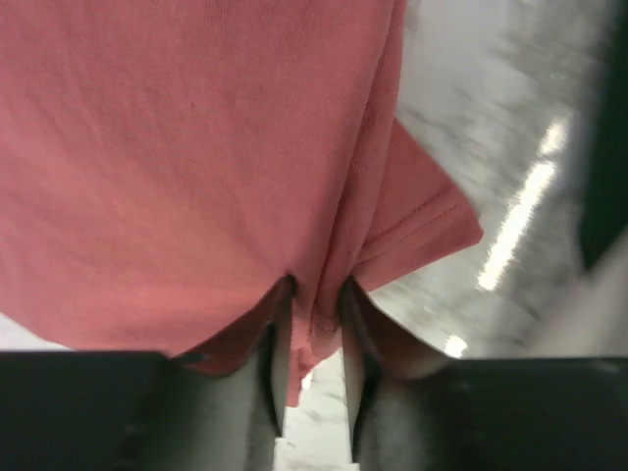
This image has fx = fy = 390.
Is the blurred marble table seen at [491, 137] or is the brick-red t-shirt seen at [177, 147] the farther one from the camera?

It's the brick-red t-shirt.

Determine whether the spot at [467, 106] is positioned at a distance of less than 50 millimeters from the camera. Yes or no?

No.

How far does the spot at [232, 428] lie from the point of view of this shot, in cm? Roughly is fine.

Maybe 6 centimeters.

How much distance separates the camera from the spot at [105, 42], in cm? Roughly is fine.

13 centimeters or so.

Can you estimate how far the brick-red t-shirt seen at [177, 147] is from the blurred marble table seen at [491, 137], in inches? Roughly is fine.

I get 4 inches.

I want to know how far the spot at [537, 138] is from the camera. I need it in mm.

I'd say 112 millimeters.

